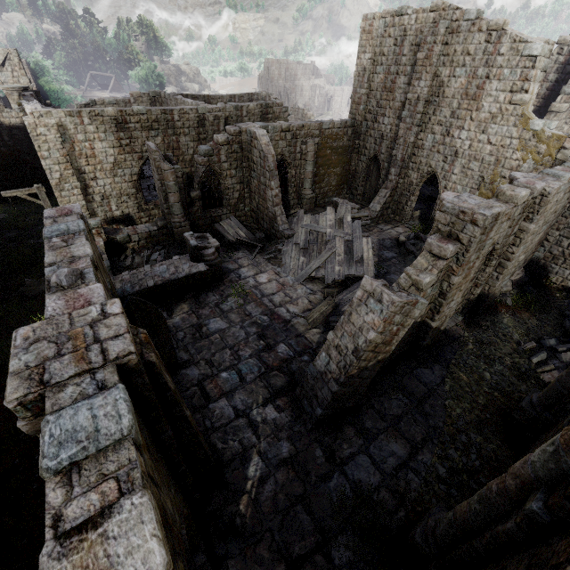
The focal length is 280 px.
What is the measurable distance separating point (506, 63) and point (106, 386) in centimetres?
2067

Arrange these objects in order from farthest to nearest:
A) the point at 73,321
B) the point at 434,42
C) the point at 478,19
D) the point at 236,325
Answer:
the point at 434,42 → the point at 478,19 → the point at 236,325 → the point at 73,321

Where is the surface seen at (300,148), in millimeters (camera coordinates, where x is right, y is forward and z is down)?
(1104, 20188, -9684)

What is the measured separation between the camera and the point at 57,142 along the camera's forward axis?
15375 millimetres

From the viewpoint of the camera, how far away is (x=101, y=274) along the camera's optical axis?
22.5ft

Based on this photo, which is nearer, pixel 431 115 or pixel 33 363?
pixel 33 363

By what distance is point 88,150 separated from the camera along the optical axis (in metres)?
16.5

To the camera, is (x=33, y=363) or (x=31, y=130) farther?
(x=31, y=130)

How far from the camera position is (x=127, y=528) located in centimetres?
220

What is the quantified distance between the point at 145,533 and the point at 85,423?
1.22m

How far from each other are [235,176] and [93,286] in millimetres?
15639

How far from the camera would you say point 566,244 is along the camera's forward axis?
14250 mm

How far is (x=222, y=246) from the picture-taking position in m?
17.7

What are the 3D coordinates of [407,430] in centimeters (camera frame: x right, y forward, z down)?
(386, 899, 459)

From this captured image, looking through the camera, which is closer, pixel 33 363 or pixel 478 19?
pixel 33 363

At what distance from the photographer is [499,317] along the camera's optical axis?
13336 millimetres

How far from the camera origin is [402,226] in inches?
826

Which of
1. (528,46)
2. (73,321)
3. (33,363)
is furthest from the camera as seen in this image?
(528,46)

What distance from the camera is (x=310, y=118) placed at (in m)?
38.0

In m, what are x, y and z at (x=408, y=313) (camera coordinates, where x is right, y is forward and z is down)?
(3.40, 7.86, 0.80)

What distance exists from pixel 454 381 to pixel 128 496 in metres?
11.3

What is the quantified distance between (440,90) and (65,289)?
20969 millimetres

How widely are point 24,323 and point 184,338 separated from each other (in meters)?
7.55
